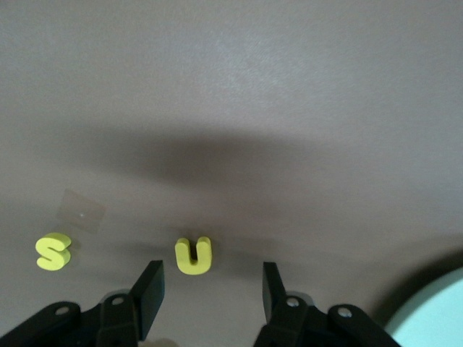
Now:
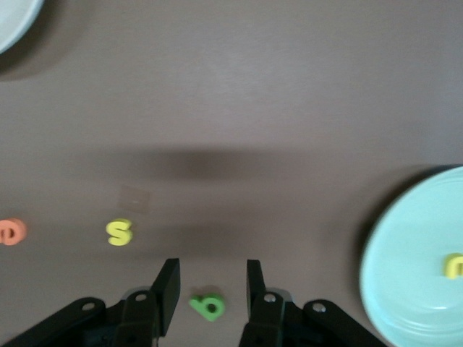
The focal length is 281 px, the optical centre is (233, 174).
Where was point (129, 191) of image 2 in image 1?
[75, 199]
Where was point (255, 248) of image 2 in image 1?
[233, 303]
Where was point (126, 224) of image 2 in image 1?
[64, 242]
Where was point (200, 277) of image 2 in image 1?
[154, 327]
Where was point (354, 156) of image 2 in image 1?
[390, 209]
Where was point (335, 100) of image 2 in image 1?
[381, 128]
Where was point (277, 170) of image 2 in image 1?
[282, 209]
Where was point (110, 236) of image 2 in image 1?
[39, 257]
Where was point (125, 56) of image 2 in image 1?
[97, 10]
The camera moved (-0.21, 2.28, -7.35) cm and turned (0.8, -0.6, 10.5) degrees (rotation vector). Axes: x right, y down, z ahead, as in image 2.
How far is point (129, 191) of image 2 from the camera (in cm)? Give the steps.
Same point in image 1: (75, 199)
Lens distortion: small
Without the rotation = (75, 199) rotated by (-0.8, 0.6, -10.5) degrees = (86, 231)
Parallax in x = 86 - 129 = -43 px
Pixels from centre = 86 - 233 = -147 px
Depth = (focal length * move right - pixels from centre * move ahead) / parallax = (281 * (-0.21) - (-147) * (-7.35)) / (-43) = (-59.01 - 1080.45) / (-43) = -1139.46 / (-43) = 26.5 cm
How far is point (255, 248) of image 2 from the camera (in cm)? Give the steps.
Same point in image 1: (233, 303)
Lens distortion: small
Without the rotation = (233, 303) rotated by (-0.8, 0.6, -10.5) degrees = (260, 305)
Parallax in y = 305 - 248 = 57 px
Pixels from centre = 305 - 174 = 131 px
Depth = (focal length * move down - pixels from centre * move ahead) / parallax = (281 * 2.28 - 131 * (-7.35)) / 57 = (640.68 - (-962.85)) / 57 = 1603.53 / 57 = 28.1 cm
